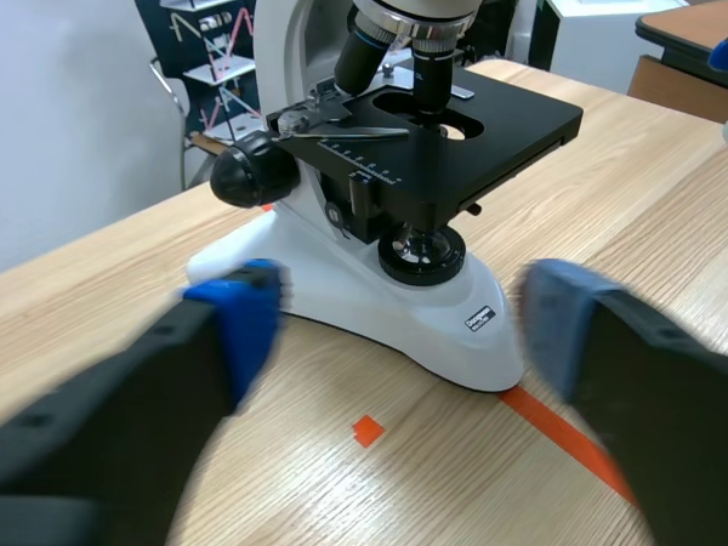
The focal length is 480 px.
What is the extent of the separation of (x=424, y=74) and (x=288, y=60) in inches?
3.87

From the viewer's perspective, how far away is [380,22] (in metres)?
0.237

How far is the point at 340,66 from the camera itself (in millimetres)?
264

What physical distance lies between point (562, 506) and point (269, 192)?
29.2 cm

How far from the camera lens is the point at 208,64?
1.339m

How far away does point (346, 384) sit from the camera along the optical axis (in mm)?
371

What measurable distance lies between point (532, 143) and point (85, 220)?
4.439ft

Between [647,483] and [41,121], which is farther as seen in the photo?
[41,121]

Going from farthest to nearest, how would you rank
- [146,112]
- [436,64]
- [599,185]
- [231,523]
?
1. [146,112]
2. [599,185]
3. [231,523]
4. [436,64]

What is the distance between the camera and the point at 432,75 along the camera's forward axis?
261mm

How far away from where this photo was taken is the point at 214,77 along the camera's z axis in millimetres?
1258

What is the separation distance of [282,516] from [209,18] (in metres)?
1.359

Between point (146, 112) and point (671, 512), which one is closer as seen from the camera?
point (671, 512)

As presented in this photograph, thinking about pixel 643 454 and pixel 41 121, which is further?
pixel 41 121

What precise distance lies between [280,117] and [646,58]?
3.599 ft

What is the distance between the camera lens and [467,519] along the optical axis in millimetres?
291

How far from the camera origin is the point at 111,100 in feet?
4.440

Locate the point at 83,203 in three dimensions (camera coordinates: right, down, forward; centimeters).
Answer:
(-76.8, -19.1, 129.7)

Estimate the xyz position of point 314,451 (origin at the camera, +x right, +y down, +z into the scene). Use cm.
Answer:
(-3.4, 12.5, 33.0)

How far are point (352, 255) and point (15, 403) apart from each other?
0.294 m

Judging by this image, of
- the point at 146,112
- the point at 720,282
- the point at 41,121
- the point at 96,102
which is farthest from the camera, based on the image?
the point at 146,112

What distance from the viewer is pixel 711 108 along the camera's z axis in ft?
3.075

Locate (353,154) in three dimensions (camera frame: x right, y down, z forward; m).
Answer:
(-0.006, -0.063, 0.258)
